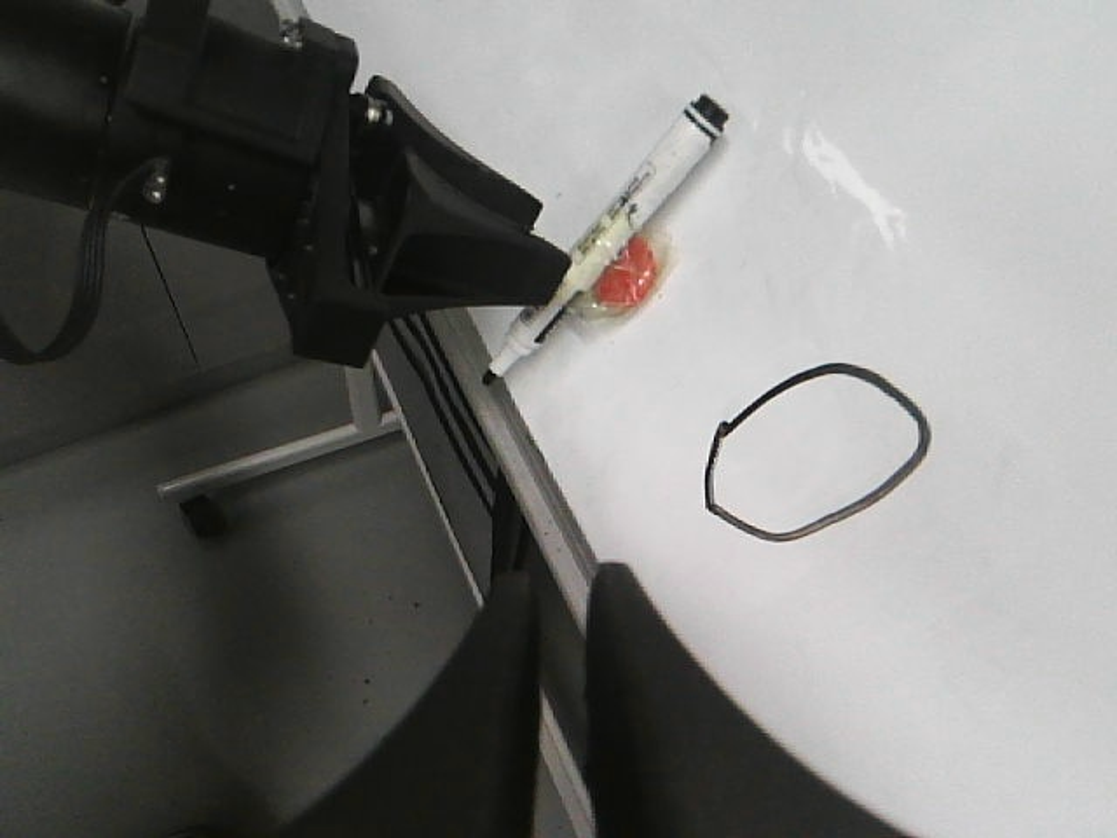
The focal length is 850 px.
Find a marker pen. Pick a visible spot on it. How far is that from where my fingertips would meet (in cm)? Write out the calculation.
Where the fingertips would meet: pixel (570, 632), depth ~ 11.7 cm
Marker pen: pixel (700, 126), depth ~ 29.0 cm
Ahead = object depth - fingertip depth = 29.0 - 11.7 = 17.3 cm
Right of the fingertips ~ 4.5 cm
Down from the fingertips ~ -12.4 cm
Total distance = sqrt(ahead**2 + right**2 + down**2) = sqrt(17.3**2 + 4.5**2 + (-12.4)**2) = 21.8 cm
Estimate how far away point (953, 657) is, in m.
0.238
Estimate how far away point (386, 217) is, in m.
0.248
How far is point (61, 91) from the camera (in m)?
0.207
